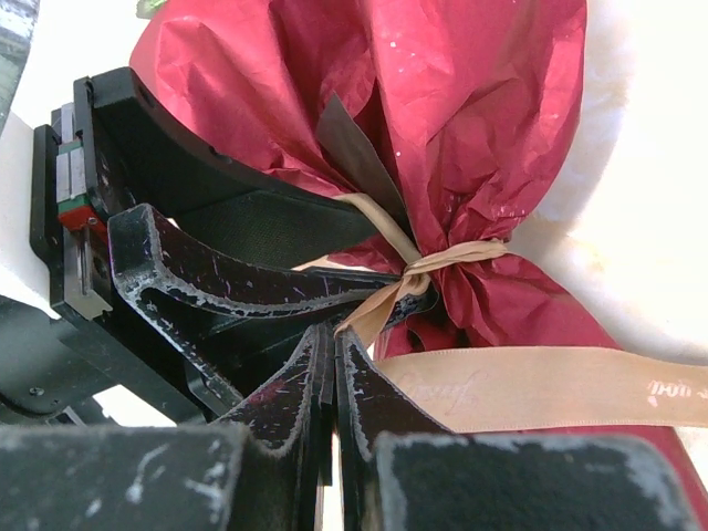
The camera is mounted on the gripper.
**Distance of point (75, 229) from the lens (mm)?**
Somewhere near 114mm.

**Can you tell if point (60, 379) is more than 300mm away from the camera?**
No

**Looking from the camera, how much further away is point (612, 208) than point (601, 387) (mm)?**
35mm, approximately.

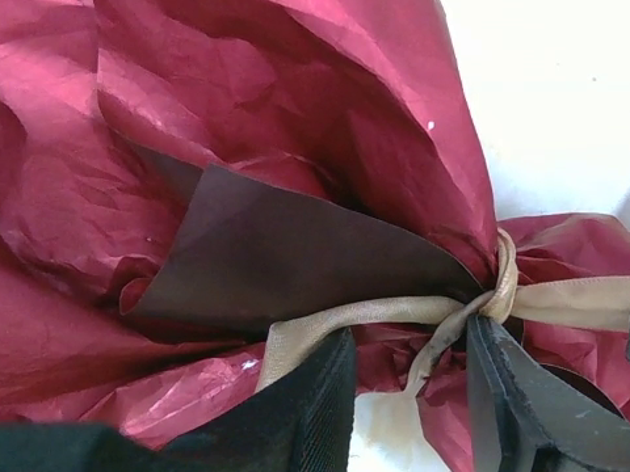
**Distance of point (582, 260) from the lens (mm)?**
Somewhere near 142mm.

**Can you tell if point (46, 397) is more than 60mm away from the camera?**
Yes

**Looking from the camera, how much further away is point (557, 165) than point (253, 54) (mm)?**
79mm, approximately.

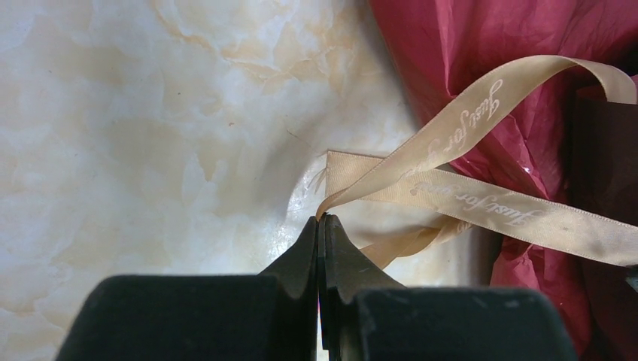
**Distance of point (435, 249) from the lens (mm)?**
Somewhere near 227mm.

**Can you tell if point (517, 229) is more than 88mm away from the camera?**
Yes

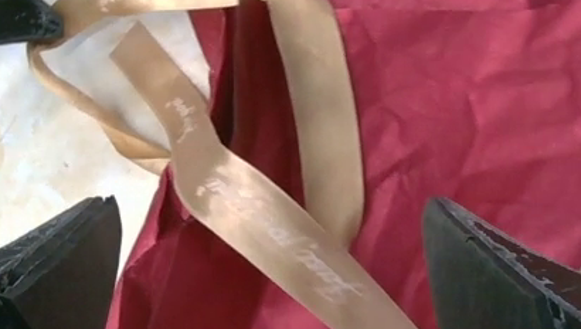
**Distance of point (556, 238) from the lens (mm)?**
Somewhere near 211mm.

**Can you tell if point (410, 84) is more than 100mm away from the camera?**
Yes

